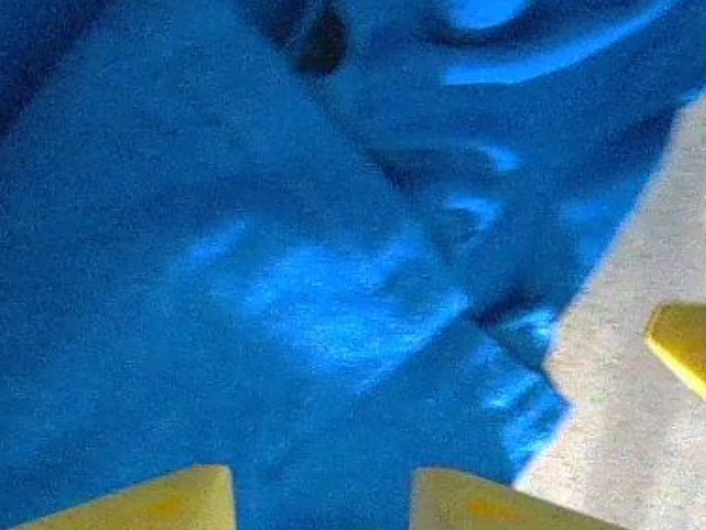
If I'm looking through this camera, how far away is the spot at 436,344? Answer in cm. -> That's 23.3cm.
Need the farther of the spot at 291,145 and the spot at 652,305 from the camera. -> My answer is the spot at 652,305.
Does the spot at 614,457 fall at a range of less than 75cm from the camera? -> yes
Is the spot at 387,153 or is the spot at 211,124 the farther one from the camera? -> That would be the spot at 387,153.
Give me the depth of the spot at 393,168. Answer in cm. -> It's about 18.9cm away.
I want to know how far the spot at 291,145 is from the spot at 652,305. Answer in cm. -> They're about 26.9cm apart.
